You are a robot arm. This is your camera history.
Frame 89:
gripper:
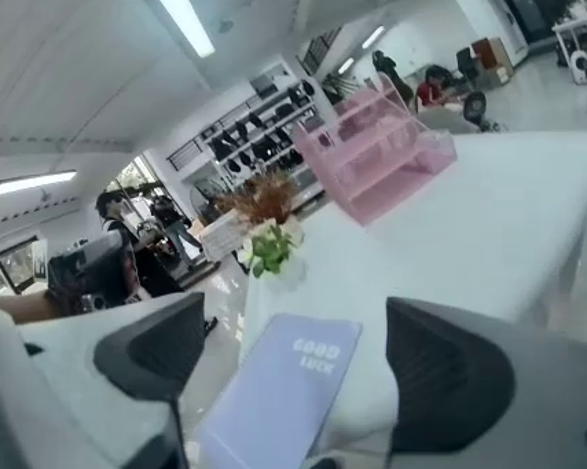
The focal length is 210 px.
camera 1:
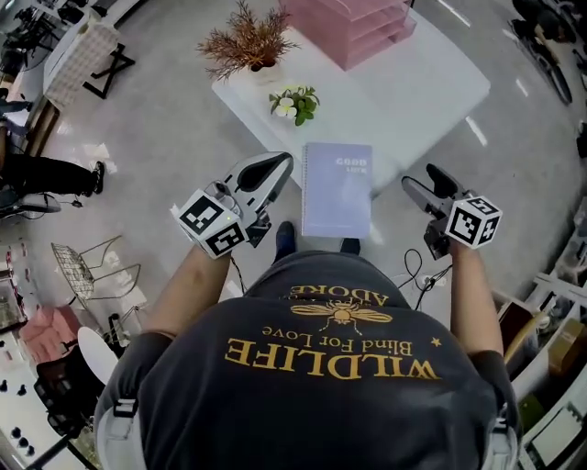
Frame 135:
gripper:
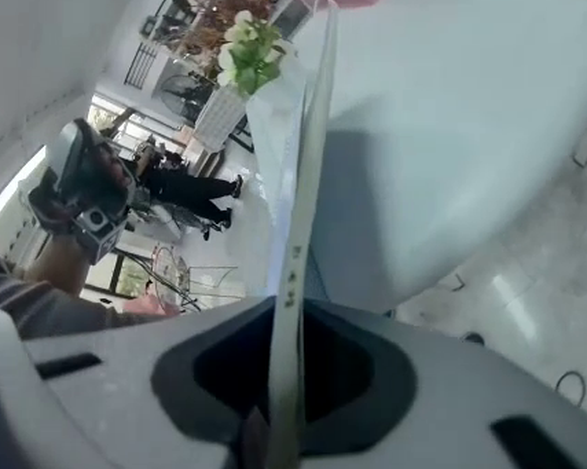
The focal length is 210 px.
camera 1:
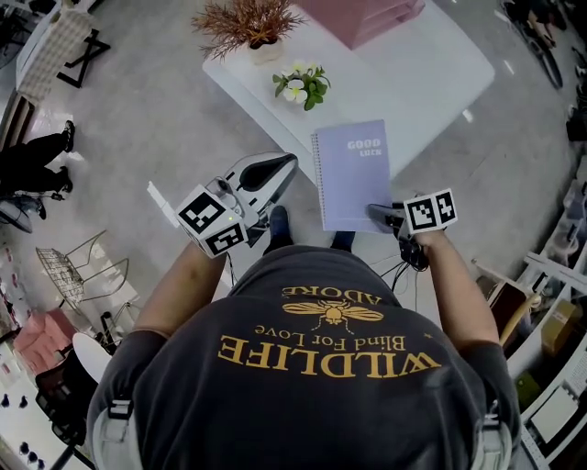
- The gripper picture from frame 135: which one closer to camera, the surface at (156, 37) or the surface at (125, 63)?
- Of the surface at (125, 63) and the surface at (156, 37), the one nearer the lens is the surface at (156, 37).
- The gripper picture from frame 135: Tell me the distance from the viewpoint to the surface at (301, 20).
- Seen from the camera, the surface at (301, 20) lies at a depth of 2273mm.
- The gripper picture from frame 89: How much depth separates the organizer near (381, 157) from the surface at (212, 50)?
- The surface at (212, 50) sits deeper in the scene than the organizer near (381, 157), by 1297mm.
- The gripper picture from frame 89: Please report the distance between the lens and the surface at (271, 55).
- From where the picture was taken, the surface at (271, 55) is about 2781mm away.
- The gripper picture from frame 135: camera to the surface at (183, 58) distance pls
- The surface at (183, 58) is at a depth of 1986mm.
